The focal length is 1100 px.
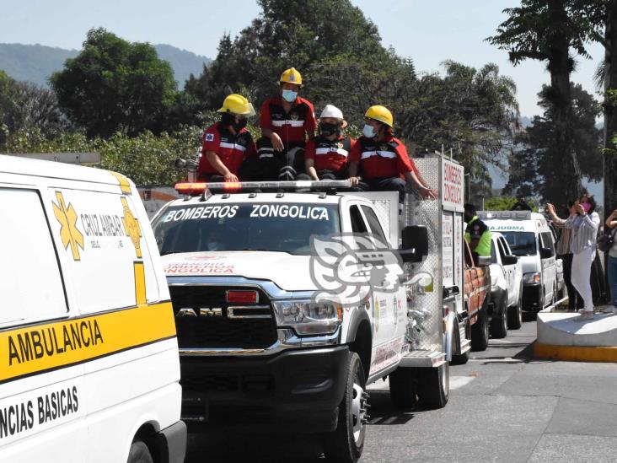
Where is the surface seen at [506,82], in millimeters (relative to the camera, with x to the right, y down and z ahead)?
(9683, -7309, 53906)

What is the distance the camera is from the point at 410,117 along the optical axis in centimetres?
4681

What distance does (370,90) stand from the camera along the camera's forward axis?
4834 cm

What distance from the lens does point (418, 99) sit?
47.6m

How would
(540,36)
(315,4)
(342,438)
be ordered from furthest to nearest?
(315,4), (540,36), (342,438)

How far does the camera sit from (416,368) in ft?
35.2

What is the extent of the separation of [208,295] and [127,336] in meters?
2.27

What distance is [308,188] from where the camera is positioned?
9.60 m

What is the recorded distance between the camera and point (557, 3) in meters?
27.0

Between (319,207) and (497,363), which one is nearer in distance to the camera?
(319,207)

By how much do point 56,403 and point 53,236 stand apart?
75 cm

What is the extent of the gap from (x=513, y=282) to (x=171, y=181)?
31.1 meters

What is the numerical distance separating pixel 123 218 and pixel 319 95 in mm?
43998

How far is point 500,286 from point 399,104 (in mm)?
29383

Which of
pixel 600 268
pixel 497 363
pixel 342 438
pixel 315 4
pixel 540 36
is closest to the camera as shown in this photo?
pixel 342 438

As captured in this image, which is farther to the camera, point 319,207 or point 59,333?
point 319,207

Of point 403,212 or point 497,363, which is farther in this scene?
point 497,363

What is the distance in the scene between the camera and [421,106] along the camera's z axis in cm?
4703

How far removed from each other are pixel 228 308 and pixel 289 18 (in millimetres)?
71495

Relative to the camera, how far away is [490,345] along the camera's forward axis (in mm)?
17625

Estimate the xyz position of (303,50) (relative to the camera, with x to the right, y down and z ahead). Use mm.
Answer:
(-301, -11765, 71438)

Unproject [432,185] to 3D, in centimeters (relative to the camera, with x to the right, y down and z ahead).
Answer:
(127, -47, 1122)

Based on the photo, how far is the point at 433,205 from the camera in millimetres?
11109
